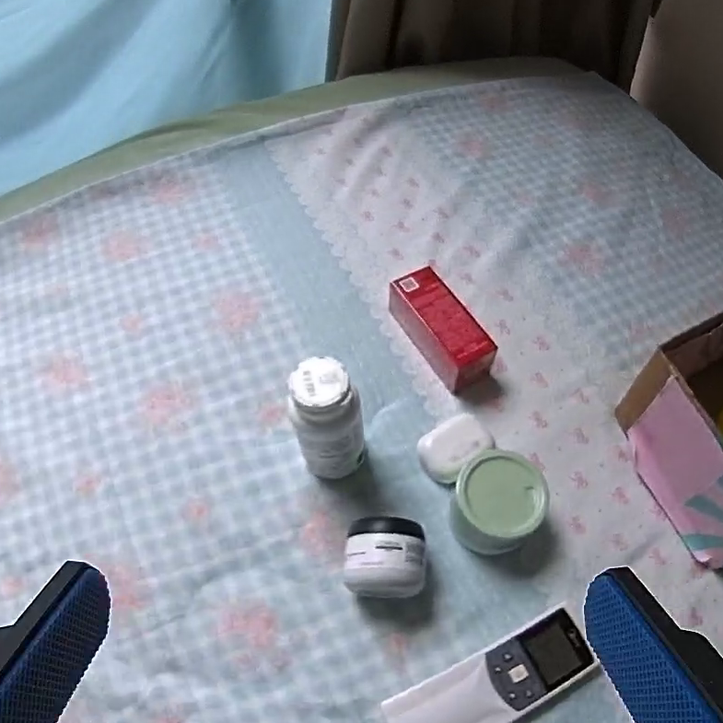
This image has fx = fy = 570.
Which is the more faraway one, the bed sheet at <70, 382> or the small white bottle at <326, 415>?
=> the bed sheet
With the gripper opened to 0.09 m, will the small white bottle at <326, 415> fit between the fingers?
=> yes
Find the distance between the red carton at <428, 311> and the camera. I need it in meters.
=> 0.467 m
